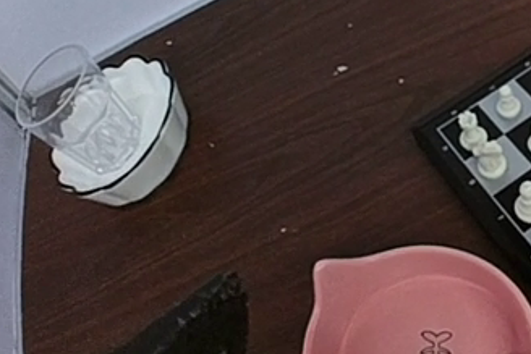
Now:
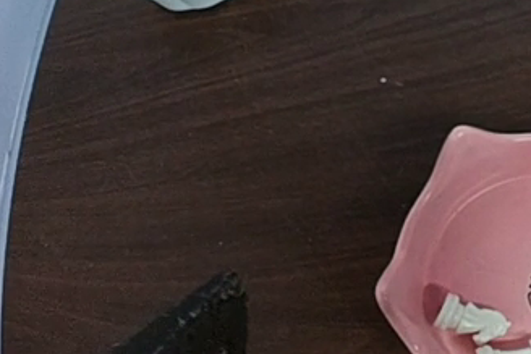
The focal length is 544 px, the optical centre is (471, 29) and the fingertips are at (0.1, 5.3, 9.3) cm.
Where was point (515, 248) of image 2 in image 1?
[402, 341]
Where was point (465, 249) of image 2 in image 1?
[363, 350]
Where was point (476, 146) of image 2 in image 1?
[340, 272]
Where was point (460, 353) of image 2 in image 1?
out of view
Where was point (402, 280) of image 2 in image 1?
out of view
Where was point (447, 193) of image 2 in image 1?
[335, 311]
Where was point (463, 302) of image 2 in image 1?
out of view
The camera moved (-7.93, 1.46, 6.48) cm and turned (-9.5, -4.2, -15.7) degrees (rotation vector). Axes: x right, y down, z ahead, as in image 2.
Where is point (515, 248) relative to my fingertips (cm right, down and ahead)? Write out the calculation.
Match in image 1: (402, 341)
Lens distortion: too large to triangulate
Depth by eye ≈ 23.9 cm
Right of the camera ≈ 2.0 cm
Down from the camera ≈ 10.2 cm
Offset = (right, down, depth) − fingertips = (2.0, 10.2, 23.9) − (0.1, 5.3, 9.3) = (1.9, 4.9, 14.6) cm
Is that point where the fingertips would close? no
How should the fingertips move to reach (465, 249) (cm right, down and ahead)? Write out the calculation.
Match in image 1: (363, 350)
Lens distortion: too large to triangulate
Depth by eye ≈ 23.9 cm
Right of the camera ≈ -0.3 cm
Down from the camera ≈ 10.2 cm
Offset = (right, down, depth) − fingertips = (-0.3, 10.2, 23.9) − (0.1, 5.3, 9.3) = (-0.4, 4.9, 14.6) cm
Is that point where the fingertips would close? no
